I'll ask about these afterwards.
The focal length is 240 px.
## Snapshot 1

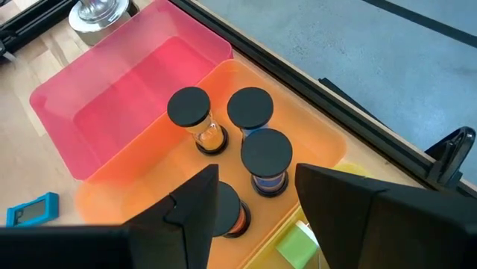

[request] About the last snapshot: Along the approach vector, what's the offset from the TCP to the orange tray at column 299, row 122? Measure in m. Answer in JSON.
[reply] {"value_m": 0.191}
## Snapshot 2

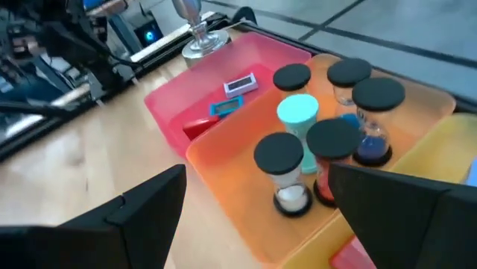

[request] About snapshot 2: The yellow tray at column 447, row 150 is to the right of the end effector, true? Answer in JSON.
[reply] {"value": true}
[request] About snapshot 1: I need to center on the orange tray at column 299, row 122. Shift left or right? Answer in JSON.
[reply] {"value": "right"}
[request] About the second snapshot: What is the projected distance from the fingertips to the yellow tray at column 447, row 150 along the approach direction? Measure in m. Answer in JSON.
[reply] {"value_m": 0.135}
